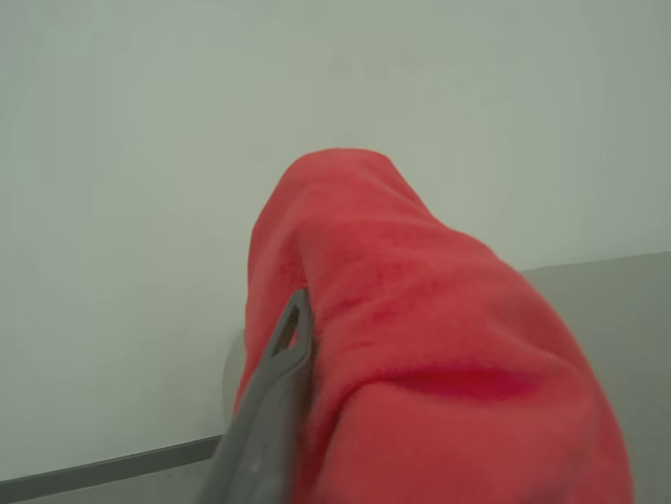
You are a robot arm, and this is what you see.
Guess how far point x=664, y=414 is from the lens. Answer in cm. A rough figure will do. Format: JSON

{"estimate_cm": 32}

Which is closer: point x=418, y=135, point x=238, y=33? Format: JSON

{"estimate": "point x=238, y=33"}

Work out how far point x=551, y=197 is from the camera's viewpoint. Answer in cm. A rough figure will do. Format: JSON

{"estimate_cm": 74}

